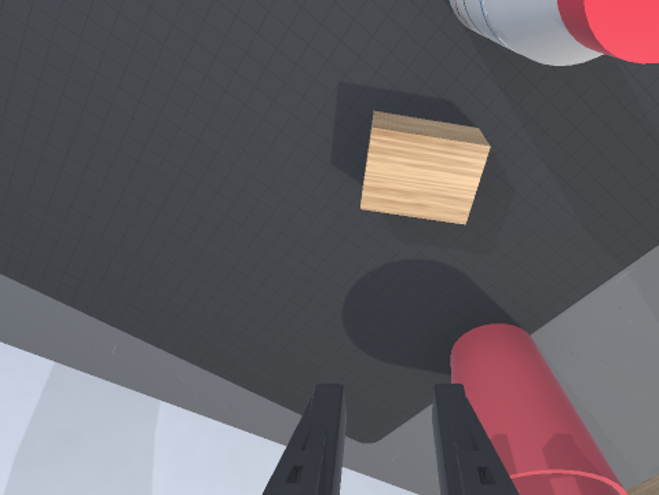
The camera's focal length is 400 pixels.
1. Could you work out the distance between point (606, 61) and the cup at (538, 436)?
Approximately 18.2 cm
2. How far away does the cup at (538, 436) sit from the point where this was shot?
Approximately 18.6 cm
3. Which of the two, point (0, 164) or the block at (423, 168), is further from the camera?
Point (0, 164)
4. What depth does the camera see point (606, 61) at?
Approximately 17.7 cm
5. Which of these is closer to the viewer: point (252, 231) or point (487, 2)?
Point (487, 2)
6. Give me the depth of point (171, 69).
Approximately 20.7 cm
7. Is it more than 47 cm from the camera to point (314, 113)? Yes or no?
No
